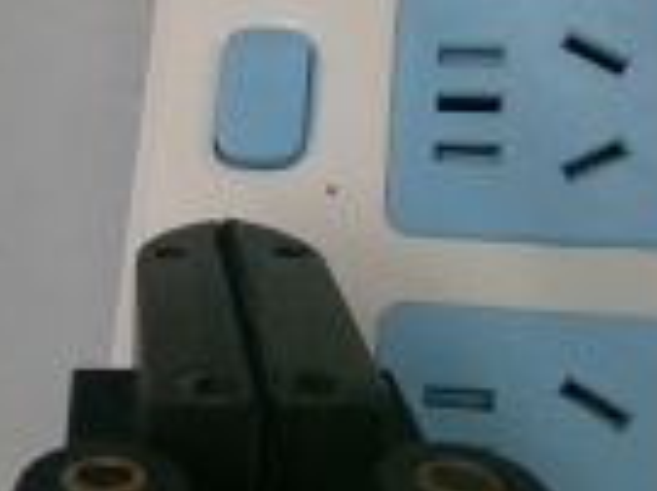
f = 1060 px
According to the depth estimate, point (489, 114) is 0.133m from the camera.
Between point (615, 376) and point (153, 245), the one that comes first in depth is point (153, 245).
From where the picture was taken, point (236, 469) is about 0.074m away.
